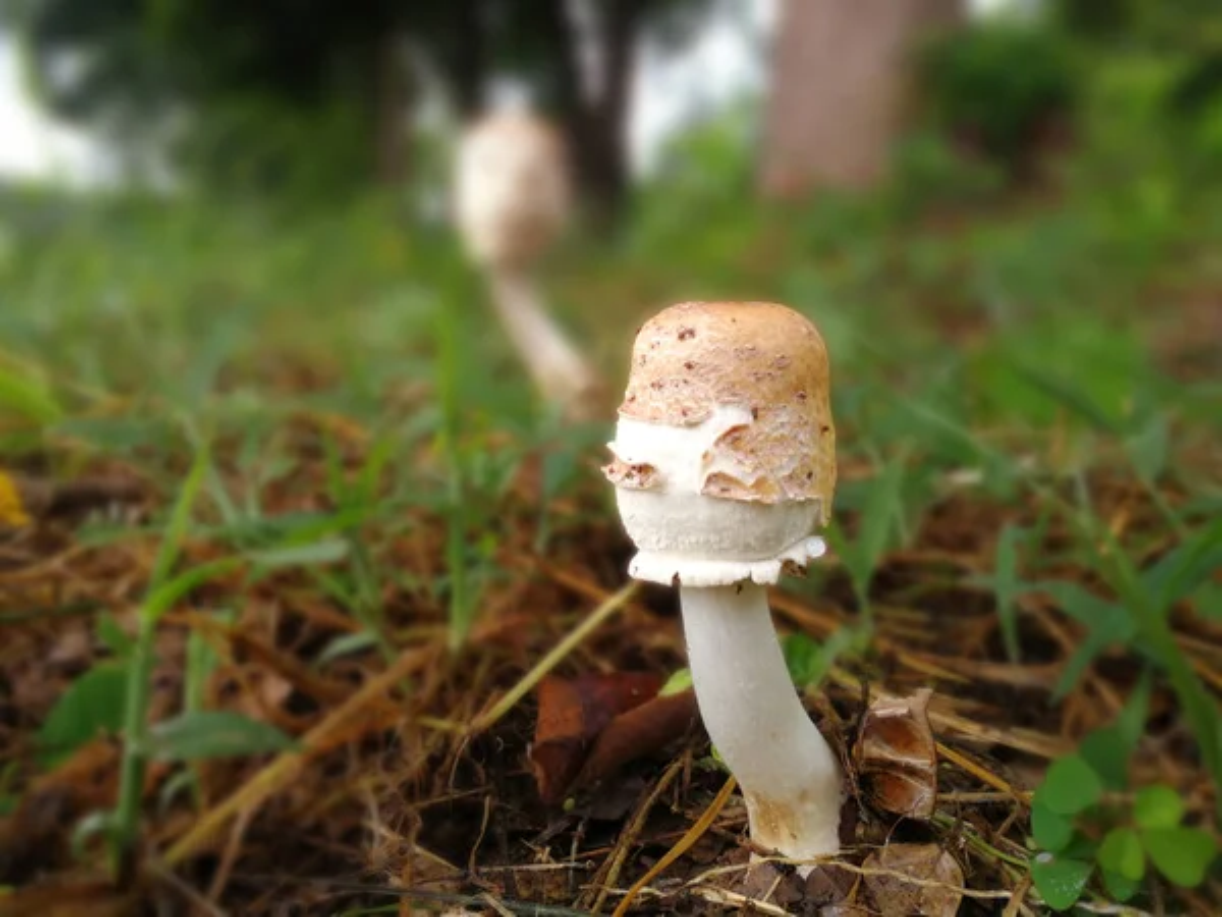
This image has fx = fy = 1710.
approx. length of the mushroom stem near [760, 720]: 0.051 m
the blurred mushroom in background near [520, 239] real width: 0.047 m
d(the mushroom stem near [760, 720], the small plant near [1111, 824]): 0.078 m
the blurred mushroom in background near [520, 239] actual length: 0.144 m
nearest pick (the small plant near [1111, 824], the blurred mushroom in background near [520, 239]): the small plant
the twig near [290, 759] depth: 0.352 m
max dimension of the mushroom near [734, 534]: 0.094 m
